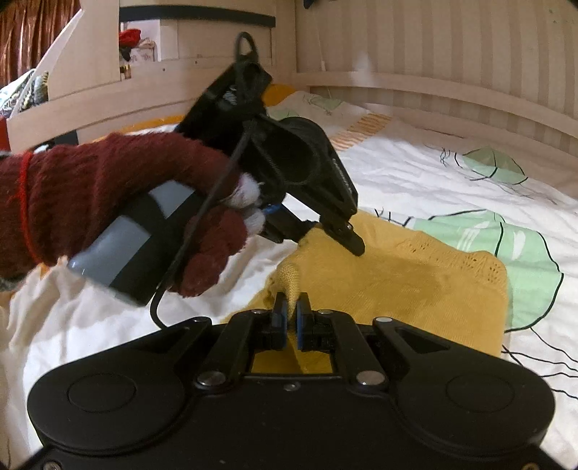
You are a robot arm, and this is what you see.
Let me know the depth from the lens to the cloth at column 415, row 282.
20.7 cm.
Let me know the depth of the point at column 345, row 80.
103.2 cm.
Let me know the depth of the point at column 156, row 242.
11.5 cm.
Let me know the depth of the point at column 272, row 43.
102.1 cm.
